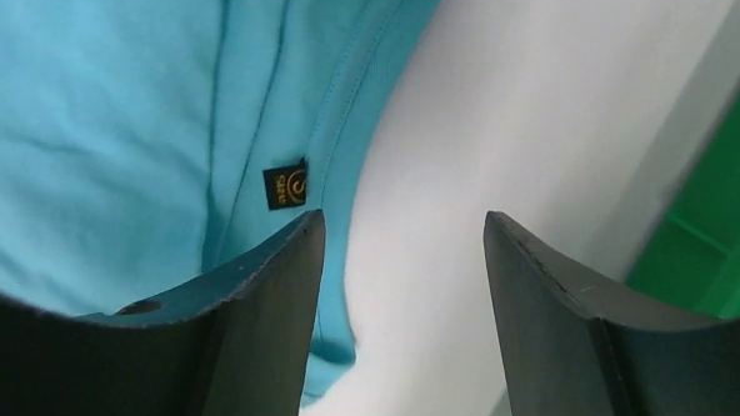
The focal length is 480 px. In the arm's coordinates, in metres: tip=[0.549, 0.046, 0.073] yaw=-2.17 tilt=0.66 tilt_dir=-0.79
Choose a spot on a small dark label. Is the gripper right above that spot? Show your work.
Small dark label: at (284, 184)
Spot straight below the gripper: (391, 168)
Offset right in the image ≈ -0.044 m
Offset up in the image ≈ -0.002 m
Image right, in the arm's axes = (cos(yaw), sin(yaw)) = (cos(-2.17), sin(-2.17)) = (-0.564, -0.826)
Image up, in the arm's axes = (-sin(yaw), cos(yaw)) = (0.826, -0.564)
Move = offset right × image right + offset up × image up = -0.044 × (-0.564, -0.826) + (-0.002) × (0.826, -0.564) = (0.023, 0.037) m
New position = tip + move = (0.549, 0.046) + (0.023, 0.037) = (0.572, 0.083) m
Distance to move = √(0.023² + 0.037²) = 0.044 m
Lined up (within 0.02 m)? 0.044 ≥ 0.02, so no
